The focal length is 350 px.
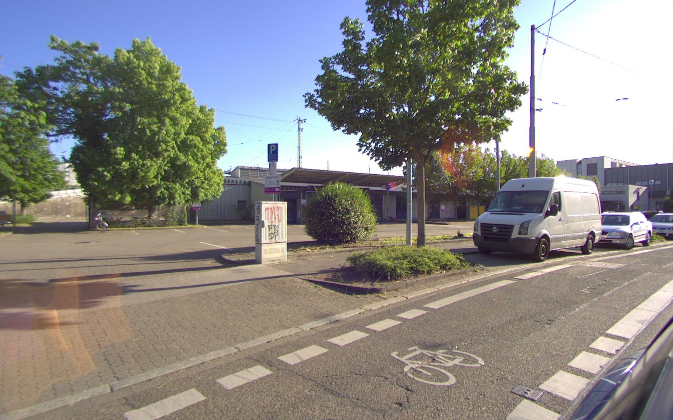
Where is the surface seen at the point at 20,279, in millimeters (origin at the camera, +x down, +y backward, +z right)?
(1354, -6666, -5974)

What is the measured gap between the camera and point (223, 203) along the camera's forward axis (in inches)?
1486

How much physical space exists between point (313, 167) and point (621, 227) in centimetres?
2305

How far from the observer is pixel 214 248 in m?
11.8

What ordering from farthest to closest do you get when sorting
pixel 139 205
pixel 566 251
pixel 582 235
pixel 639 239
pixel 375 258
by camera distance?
pixel 139 205
pixel 639 239
pixel 566 251
pixel 582 235
pixel 375 258

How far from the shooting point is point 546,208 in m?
10.4

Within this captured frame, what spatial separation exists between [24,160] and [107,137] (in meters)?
22.0

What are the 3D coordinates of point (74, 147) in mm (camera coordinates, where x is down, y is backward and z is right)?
(-4129, -25347, -18748)

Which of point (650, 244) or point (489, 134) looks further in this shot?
point (650, 244)

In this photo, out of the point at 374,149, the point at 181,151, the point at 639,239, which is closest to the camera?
the point at 374,149

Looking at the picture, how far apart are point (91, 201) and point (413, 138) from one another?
24477 millimetres

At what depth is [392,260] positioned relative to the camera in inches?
293

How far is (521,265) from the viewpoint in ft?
30.6

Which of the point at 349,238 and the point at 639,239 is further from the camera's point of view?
the point at 639,239

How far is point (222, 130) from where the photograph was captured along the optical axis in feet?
116

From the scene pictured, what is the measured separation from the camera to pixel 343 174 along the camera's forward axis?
35169 mm

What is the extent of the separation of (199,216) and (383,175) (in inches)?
789

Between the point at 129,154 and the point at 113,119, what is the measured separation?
4295mm

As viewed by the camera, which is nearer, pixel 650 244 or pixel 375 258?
pixel 375 258

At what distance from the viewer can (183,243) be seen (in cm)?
1440

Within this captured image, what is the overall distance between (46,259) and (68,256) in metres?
0.61

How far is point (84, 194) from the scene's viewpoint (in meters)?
25.6

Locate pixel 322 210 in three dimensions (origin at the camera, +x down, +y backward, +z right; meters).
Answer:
(0.15, -11.52, -0.32)
